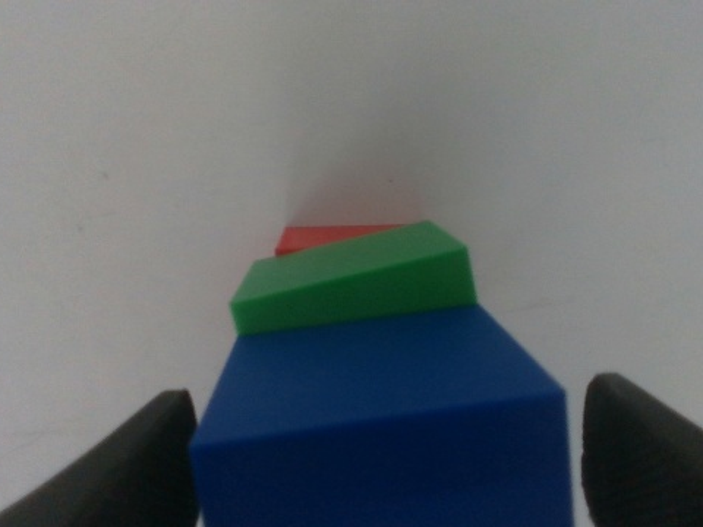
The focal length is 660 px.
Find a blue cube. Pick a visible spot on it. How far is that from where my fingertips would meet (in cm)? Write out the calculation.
Where the fingertips would meet: at (405, 425), depth ~ 11.9 cm
Blue cube: at (385, 419), depth ~ 10.0 cm
Forward = object depth - fingertip depth = 10.0 - 11.9 = -1.9 cm
Right of the fingertips ~ -0.4 cm
Down from the fingertips ~ -0.5 cm
Straight-line distance = sqrt(forward**2 + right**2 + down**2) = sqrt((-1.9)**2 + (-0.4)**2 + (-0.5)**2) = 2.0 cm
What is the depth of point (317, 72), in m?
0.220
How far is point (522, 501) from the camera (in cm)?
10.6
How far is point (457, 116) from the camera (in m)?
0.225
